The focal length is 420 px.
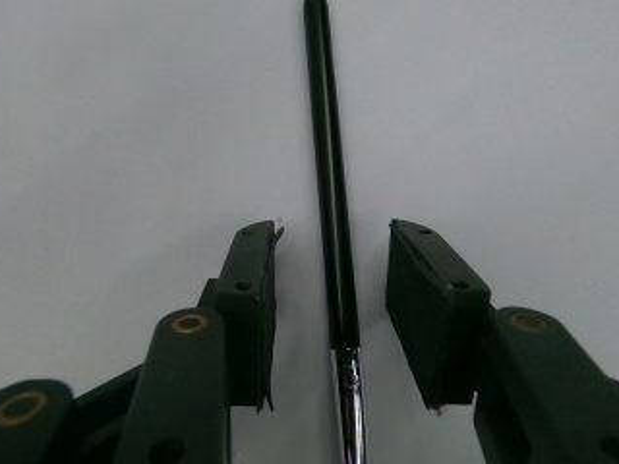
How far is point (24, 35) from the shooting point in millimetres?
122

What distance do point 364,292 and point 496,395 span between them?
0.050m

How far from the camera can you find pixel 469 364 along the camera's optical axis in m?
0.070

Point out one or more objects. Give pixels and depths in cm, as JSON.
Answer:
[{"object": "thin black brush", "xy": [329, 182], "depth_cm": 11.4}]

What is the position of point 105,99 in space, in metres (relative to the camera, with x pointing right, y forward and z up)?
(-0.060, 0.119, 0.039)

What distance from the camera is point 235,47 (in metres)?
0.123

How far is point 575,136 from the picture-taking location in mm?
121

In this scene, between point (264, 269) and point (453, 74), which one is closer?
point (264, 269)

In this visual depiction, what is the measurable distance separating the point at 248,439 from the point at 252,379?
43 millimetres

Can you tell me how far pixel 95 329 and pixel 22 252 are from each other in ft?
0.100

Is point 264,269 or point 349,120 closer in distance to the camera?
point 264,269

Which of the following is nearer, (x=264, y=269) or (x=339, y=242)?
(x=264, y=269)

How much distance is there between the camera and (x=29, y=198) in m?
0.114

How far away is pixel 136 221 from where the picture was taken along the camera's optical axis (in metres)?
0.113

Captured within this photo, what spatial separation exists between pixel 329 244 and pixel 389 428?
49 mm

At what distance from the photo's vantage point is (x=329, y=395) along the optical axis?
10.7 cm

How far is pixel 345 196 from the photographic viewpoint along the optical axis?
115 millimetres

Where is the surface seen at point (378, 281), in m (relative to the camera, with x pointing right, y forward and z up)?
(0.018, 0.113, -0.013)
